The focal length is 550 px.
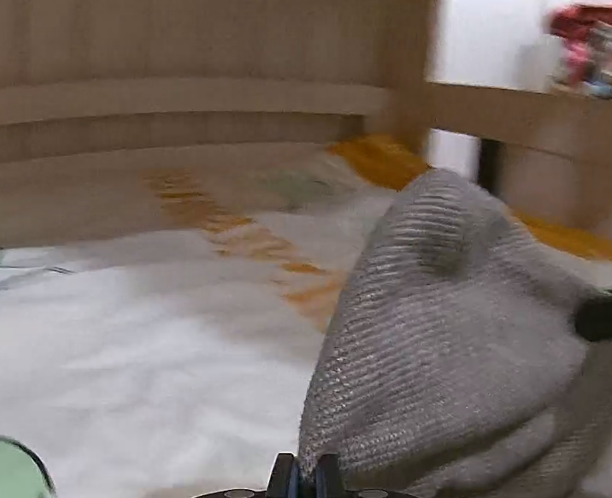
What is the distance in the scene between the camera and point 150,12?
101.4 cm

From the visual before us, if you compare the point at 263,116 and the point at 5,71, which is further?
the point at 263,116

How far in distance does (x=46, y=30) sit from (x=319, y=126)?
2.090ft

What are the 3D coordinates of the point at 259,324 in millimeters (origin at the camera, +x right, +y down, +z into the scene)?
(-43, 69, 505)

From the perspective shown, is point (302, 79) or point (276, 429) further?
point (302, 79)

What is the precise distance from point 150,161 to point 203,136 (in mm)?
144

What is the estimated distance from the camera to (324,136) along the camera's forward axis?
1.258 m

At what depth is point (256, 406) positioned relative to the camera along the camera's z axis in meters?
0.377

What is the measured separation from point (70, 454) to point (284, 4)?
108.6 cm

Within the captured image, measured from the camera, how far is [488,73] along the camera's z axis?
150.5cm

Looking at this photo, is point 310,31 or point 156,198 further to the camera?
point 310,31

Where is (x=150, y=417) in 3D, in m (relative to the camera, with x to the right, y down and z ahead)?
(-0.109, 0.114, 0.356)

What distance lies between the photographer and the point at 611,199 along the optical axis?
84.5 centimetres

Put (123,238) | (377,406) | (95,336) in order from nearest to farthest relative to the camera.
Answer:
(377,406) → (95,336) → (123,238)

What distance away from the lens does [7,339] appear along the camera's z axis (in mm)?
443

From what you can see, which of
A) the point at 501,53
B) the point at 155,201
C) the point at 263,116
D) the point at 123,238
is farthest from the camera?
the point at 501,53

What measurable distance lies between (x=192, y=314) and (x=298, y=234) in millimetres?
287

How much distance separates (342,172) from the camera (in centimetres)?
109.0

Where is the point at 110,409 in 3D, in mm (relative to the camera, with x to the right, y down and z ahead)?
(-140, 110, 362)

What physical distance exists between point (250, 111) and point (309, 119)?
14.7 cm

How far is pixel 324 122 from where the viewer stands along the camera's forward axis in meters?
1.249

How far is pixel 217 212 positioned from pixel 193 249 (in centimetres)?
18.3

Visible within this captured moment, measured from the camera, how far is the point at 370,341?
0.516ft
